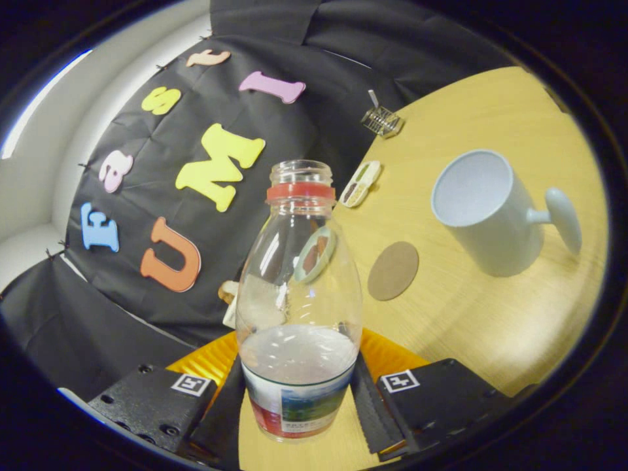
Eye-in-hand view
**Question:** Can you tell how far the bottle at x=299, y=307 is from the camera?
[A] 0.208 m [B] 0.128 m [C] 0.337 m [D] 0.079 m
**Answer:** D

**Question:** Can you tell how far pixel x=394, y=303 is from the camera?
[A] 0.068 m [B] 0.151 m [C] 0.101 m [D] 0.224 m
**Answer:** D

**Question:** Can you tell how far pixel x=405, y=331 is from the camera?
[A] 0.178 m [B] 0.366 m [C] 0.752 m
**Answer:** A

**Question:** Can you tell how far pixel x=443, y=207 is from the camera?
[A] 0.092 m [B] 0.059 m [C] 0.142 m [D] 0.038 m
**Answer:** C

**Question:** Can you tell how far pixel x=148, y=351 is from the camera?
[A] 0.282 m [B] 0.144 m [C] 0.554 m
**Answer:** C

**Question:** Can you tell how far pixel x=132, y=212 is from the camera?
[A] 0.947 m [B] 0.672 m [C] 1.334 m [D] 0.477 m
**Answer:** B

